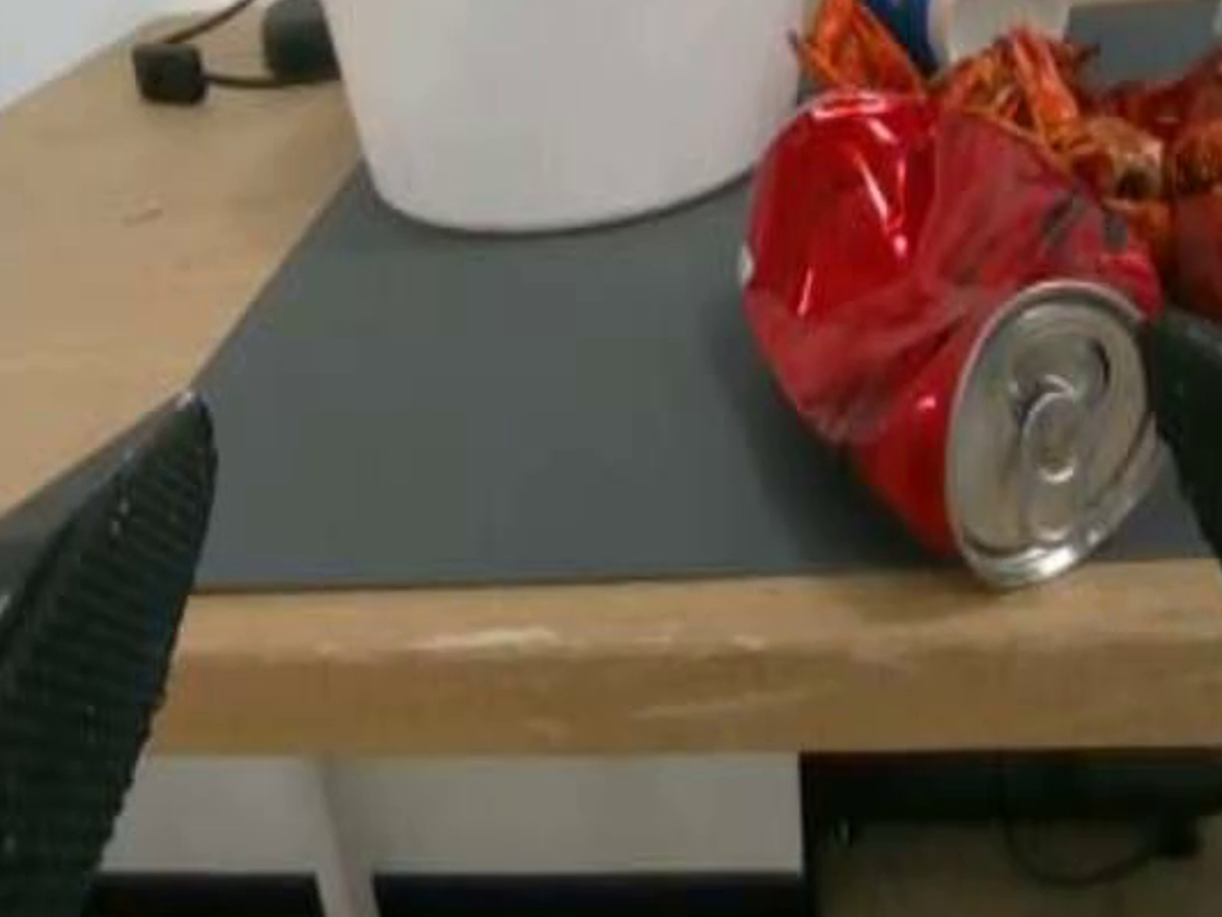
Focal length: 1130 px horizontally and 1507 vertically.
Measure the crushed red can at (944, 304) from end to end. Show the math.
True span: about 12.5 cm
Endpoints: (778, 138), (1139, 499)
Span in the image = sqrt((1139 - 778)^2 + (499 - 138)^2) = 511 px
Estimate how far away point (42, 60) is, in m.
0.94
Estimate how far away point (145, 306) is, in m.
0.43
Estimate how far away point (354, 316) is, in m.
0.39
